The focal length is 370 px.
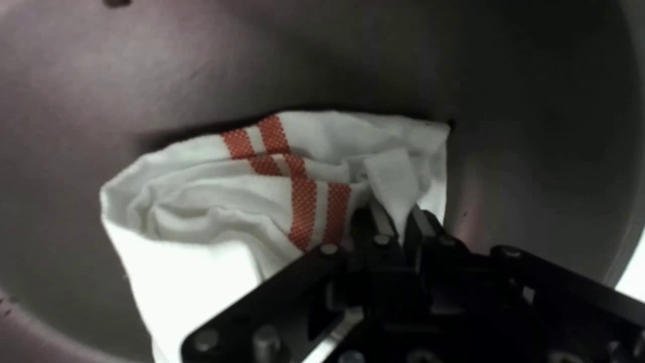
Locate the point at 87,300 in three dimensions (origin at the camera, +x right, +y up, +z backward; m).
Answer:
(-0.123, -0.062, -0.194)

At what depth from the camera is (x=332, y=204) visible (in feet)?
0.512

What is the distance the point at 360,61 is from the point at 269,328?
109 mm

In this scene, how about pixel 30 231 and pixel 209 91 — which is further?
pixel 30 231

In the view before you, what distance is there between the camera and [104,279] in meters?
0.188

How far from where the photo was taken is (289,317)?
3.83 inches

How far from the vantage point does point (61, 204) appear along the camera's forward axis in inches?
6.50

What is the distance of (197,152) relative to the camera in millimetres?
152

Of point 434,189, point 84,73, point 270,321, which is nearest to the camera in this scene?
point 270,321

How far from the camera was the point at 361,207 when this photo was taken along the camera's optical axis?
159 mm

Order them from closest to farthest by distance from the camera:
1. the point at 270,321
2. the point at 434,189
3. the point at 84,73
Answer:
the point at 270,321, the point at 84,73, the point at 434,189

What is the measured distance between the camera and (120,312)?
0.200 m

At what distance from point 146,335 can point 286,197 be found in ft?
0.418

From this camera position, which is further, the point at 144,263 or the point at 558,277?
the point at 144,263

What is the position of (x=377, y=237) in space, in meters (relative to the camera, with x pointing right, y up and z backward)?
(0.020, -0.020, -0.131)

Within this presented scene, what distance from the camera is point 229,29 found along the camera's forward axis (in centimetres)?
13.9

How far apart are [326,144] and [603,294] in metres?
0.104

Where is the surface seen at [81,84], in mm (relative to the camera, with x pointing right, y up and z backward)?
(-92, 37, -141)

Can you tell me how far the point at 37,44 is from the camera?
0.132 metres

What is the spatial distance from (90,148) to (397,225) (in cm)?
13.1

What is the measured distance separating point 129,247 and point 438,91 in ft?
0.469

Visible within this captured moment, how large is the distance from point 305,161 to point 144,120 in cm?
6.7

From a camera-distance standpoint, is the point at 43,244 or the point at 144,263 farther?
the point at 43,244
